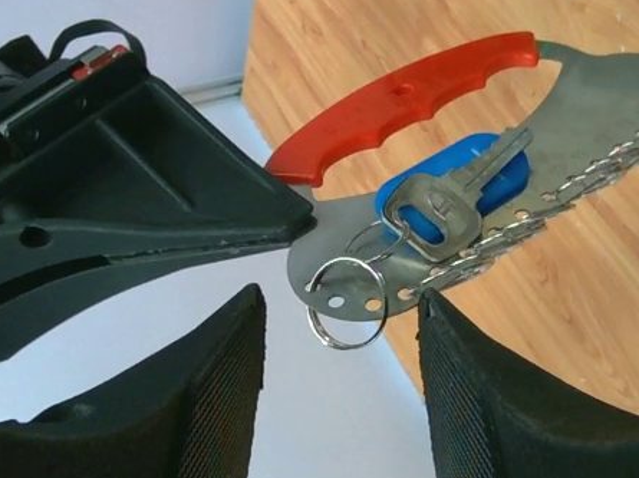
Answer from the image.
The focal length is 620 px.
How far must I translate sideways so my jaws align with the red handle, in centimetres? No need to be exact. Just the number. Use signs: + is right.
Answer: +2
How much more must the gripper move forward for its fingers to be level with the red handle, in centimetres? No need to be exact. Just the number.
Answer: 8
